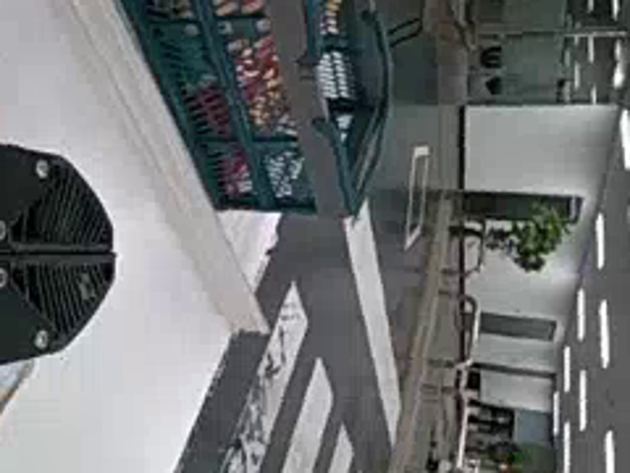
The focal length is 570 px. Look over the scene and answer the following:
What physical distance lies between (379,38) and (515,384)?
1371.5cm

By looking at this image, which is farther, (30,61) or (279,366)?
(279,366)

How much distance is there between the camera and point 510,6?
9.469 metres

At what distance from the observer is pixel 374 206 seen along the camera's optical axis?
15.287ft

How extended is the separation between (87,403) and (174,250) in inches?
6.54

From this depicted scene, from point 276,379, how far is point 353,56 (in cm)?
242.5

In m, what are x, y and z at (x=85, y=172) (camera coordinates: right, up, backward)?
(-0.174, 0.049, -0.424)

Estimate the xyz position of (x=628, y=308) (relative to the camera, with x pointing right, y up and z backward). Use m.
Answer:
(4.201, -0.974, -7.786)

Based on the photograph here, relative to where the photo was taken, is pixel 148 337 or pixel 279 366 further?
pixel 279 366

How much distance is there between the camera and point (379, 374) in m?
5.393

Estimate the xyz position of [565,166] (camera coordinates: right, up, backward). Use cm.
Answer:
(438.4, 121.8, -1020.8)

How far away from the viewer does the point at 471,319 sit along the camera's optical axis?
946.5 cm

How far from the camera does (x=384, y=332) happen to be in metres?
5.416

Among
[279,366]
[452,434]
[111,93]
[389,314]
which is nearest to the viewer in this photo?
[111,93]

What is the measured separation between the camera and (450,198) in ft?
31.883

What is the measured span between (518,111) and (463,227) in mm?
2485

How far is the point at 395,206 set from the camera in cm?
545.1

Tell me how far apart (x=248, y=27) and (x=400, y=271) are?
5.654m

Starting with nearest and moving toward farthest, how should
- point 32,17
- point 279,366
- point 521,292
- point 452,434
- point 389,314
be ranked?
point 32,17, point 279,366, point 389,314, point 452,434, point 521,292

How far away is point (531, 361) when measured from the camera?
12.715m

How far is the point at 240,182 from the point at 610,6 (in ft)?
33.692

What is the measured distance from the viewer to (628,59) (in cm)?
920.7

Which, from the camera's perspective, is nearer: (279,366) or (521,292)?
(279,366)
